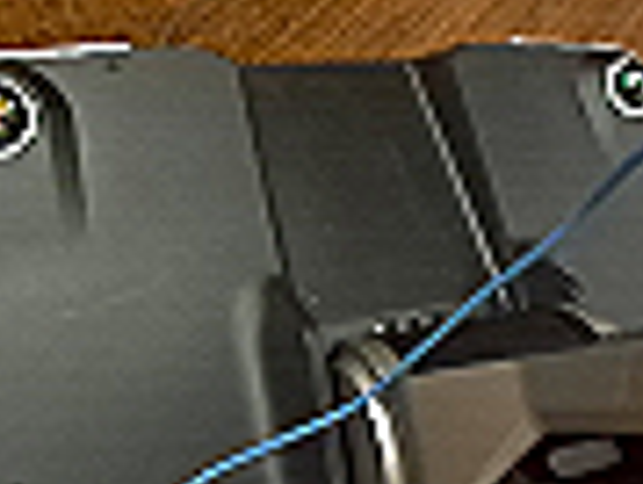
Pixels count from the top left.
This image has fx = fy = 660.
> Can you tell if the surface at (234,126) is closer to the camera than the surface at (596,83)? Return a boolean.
True
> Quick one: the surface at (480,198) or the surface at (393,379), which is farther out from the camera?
The surface at (480,198).
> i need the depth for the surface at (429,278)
507 millimetres.
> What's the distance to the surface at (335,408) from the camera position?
373 millimetres.
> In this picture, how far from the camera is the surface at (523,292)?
527 millimetres.
